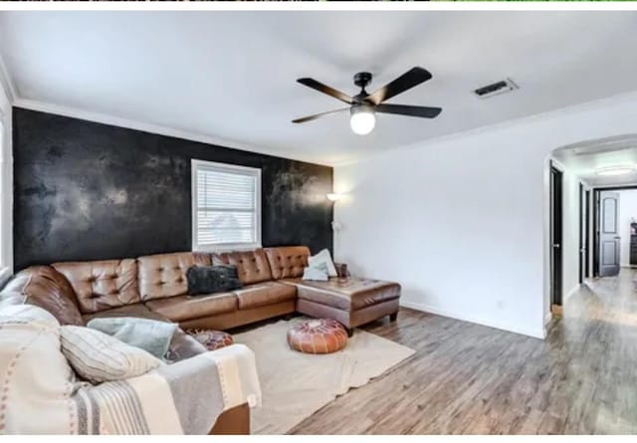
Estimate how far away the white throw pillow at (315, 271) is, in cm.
443.0
